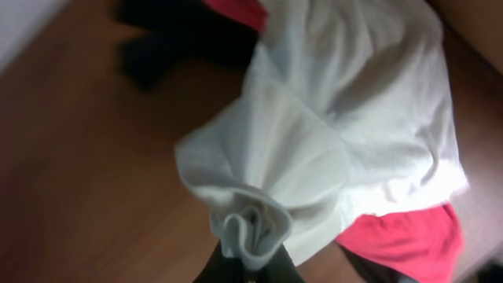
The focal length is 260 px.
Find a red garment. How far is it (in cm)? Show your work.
Location: (401, 240)
Endpoints: (358, 256), (463, 240)
Size in the image = √((463 - 358)² + (256 - 240)²) = 106 px
Physical size ≈ 15.9 cm
Depth = focal length × physical size / size in the image = 260 × 15.9 / 106 = 39.0 cm
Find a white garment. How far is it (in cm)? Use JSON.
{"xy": [354, 118], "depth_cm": 34.1}
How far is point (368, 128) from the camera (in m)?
0.349
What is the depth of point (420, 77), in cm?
37.0
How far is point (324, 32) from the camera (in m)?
0.362
